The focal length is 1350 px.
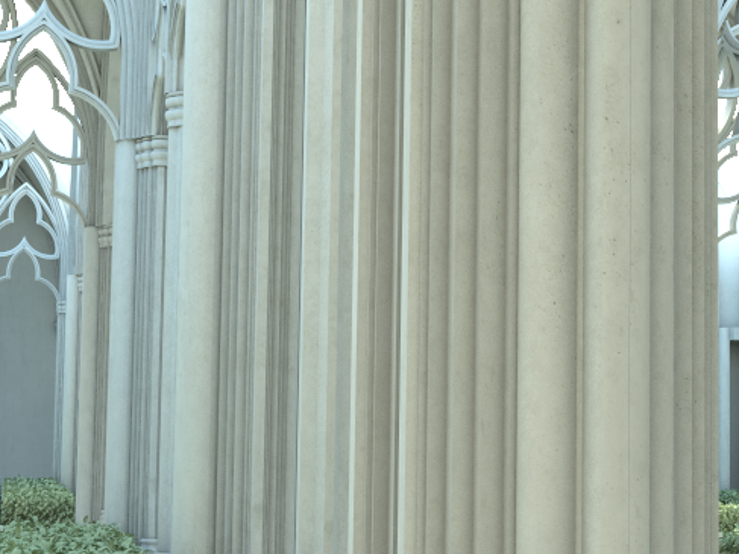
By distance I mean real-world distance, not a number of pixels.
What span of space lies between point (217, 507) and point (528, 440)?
12.8 ft

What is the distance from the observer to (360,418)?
125 inches

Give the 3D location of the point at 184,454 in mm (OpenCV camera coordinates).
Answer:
(-890, 853, 6394)

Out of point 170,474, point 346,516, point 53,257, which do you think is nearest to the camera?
point 346,516

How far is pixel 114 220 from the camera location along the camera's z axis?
36.4ft

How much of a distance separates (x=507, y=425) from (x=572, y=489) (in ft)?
0.59

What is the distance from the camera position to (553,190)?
2703 mm

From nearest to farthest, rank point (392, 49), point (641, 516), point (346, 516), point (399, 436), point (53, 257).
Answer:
point (641, 516) < point (399, 436) < point (392, 49) < point (346, 516) < point (53, 257)

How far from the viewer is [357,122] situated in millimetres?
3293

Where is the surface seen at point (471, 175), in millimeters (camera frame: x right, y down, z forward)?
(206, -207, 2799)

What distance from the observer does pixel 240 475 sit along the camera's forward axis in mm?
6277

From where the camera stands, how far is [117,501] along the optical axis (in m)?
10.7

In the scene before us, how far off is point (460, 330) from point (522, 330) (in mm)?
131

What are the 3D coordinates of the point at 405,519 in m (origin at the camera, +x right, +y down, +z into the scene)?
(0.07, 0.50, 2.75)

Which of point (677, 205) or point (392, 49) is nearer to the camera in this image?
point (677, 205)

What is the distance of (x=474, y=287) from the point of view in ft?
9.09

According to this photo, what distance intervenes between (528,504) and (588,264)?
18.9 inches

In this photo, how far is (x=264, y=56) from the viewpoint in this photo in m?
6.47

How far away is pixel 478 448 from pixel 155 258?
8397 mm

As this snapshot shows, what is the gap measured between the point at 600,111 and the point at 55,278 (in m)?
26.1

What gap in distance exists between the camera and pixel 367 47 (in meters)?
3.29

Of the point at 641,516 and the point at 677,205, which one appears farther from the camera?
the point at 677,205
